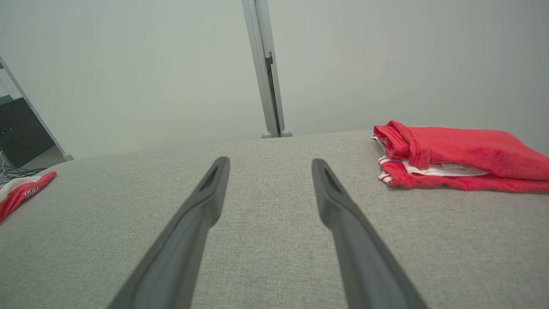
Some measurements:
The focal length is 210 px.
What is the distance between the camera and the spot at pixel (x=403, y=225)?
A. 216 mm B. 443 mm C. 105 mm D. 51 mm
A.

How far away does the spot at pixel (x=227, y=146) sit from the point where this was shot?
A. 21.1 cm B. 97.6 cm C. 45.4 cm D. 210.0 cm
C.

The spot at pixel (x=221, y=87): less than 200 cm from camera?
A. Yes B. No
A.

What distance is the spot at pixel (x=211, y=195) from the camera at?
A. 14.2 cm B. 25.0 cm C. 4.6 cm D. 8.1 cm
D.

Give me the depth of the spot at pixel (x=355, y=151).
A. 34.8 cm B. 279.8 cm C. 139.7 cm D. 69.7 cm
A.

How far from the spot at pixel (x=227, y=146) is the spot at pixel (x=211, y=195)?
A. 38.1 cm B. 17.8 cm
A.

